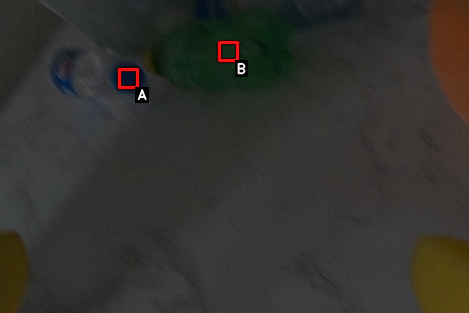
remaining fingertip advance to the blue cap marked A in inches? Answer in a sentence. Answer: Looking down the gripper's axis, the fingertips are behind the blue cap marked A by 11.3 in.
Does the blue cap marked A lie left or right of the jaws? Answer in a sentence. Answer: Relative to the end effector, the blue cap marked A falls on the left.
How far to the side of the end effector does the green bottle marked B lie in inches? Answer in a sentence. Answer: With respect to the gripper tips, the lateral displacement of the green bottle marked B is 0.2 in to the right.
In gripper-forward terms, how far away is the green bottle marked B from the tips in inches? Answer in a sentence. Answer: Only counting the approach direction, the green bottle marked B is forward of the fingertip plane by 7.9 in.
